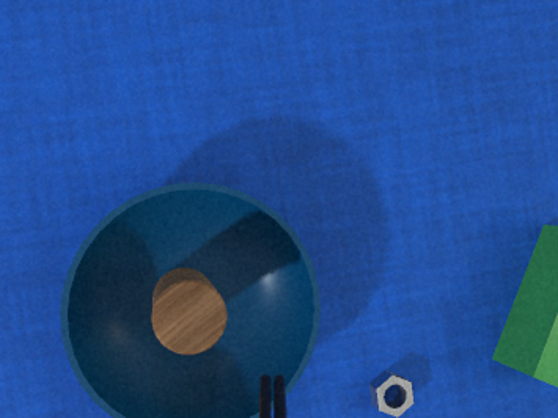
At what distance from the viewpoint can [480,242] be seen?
31.0cm

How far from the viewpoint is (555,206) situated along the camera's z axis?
32.0cm

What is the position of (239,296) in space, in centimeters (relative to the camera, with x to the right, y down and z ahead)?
(-2.0, 4.4, 27.7)

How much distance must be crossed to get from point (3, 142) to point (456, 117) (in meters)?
0.232

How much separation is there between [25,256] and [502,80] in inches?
10.47

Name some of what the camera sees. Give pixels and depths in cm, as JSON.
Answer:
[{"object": "nut", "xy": [398, 401], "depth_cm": 29.4}, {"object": "cylinder", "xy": [187, 311], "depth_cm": 21.9}, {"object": "bowl", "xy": [250, 289], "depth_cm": 27.8}]

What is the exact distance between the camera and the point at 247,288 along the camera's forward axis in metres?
0.278

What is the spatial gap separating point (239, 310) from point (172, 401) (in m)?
0.054

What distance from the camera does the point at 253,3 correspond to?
284 mm

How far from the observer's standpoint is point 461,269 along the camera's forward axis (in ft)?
1.009

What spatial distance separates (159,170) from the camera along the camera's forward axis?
273mm

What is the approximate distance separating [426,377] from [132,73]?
8.70 inches

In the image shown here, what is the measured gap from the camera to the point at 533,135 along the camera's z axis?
1.042 feet

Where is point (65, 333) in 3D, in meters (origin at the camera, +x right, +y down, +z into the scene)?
(-0.091, 0.053, 0.232)

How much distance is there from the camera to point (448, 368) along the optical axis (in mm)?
305
